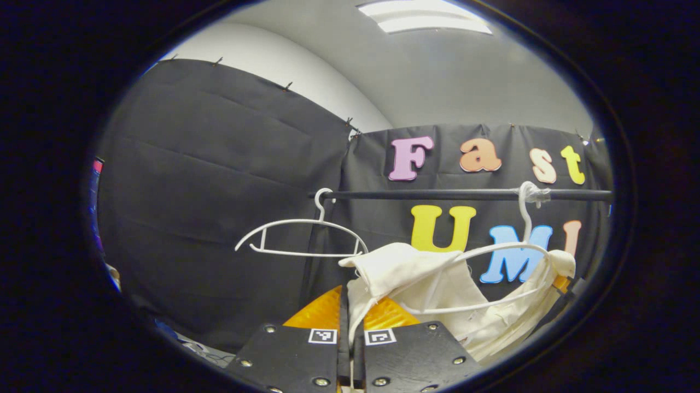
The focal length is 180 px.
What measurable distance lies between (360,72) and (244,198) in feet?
7.305

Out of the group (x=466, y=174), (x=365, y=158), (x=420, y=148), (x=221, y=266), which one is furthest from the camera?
(x=365, y=158)

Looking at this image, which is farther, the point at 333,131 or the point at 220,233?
the point at 333,131

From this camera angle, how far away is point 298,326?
7.2 centimetres

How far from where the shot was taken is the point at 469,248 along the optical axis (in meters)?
0.654

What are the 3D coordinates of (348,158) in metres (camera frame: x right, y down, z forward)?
(-0.017, -0.348, 1.285)

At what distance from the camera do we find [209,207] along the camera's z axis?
2.059ft

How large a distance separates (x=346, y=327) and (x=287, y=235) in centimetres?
91.5

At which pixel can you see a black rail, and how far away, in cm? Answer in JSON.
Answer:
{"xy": [437, 194], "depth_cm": 25.4}

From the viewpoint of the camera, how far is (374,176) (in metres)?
1.138

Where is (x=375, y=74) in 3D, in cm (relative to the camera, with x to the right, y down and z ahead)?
(32.9, -186.0, 171.1)

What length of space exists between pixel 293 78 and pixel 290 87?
0.552ft

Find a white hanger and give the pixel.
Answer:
[508,248]

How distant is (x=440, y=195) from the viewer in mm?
251

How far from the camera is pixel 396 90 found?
1.941 m

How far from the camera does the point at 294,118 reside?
103.8 centimetres

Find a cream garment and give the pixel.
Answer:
(437, 284)

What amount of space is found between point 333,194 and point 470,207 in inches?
27.04

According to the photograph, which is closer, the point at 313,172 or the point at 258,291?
the point at 258,291

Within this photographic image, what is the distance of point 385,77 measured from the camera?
172.8 centimetres
